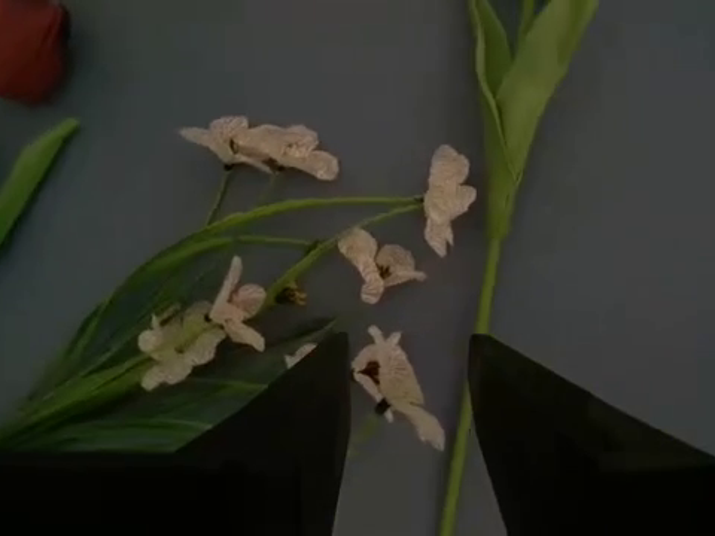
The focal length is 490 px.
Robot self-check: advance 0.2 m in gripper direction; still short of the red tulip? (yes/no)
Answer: No.
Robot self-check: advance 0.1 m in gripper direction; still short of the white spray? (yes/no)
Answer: No.
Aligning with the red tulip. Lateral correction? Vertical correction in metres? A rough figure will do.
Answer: Move 0.14 m to the left and 0.07 m up.
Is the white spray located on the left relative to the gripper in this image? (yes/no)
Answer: Yes.
